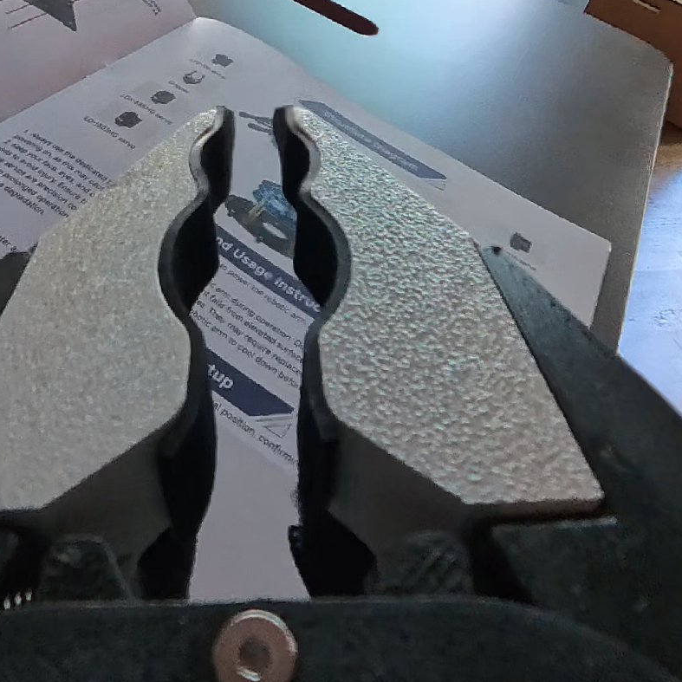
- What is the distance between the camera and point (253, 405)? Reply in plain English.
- The distance from the camera to point (253, 405) is 19.6 cm.
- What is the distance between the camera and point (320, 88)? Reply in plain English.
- The distance from the camera to point (320, 88) is 29.6 cm.
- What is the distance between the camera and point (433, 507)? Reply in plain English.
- The distance from the camera to point (433, 507) is 7.1 cm.
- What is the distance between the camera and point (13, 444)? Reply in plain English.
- The distance from the camera to point (13, 444) is 7.1 cm.
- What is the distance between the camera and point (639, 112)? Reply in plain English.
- The distance from the camera to point (639, 112) is 38.8 cm.
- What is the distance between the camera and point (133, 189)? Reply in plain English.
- The distance from the camera to point (133, 189) is 10.2 cm.
